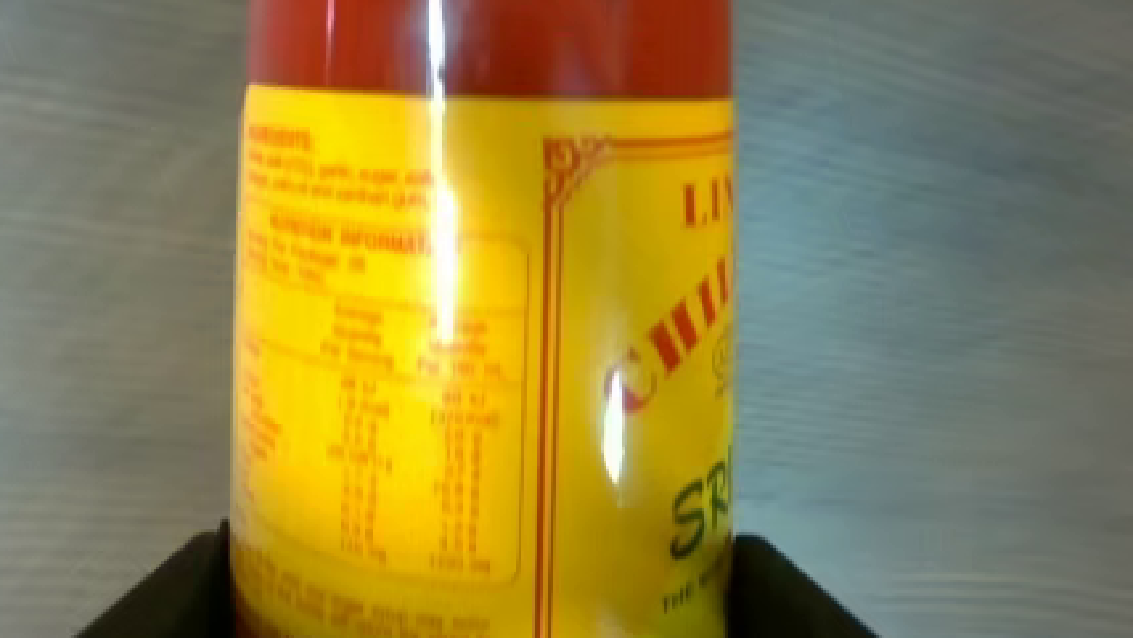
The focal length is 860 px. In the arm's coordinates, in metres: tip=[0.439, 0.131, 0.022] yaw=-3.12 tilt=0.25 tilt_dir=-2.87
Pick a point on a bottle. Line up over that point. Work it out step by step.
Bottle: at (485, 279)
Where the gripper would land: (428, 423)
Offset right in the picture ≈ -0.002 m
Offset up in the picture ≈ 0.040 m
Picture right, in the arm's axes = (cos(yaw), sin(yaw)) = (cos(-3.12), sin(-3.12)) = (-1.000, -0.022)
Picture up, in the arm's axes = (-sin(yaw), cos(yaw)) = (0.022, -1.000)
Move = offset right · picture right + offset up · picture up = -0.002 · (-1.000, -0.022) + 0.040 · (0.022, -1.000) = (0.003, -0.040) m
New position = tip + move = (0.439, 0.131) + (0.003, -0.040) = (0.442, 0.091) m
Length of the move = √(0.003² + (-0.040)²) = 0.040 m
Lined up before the move (within 0.02 m)? 0.040 ≥ 0.02, so no
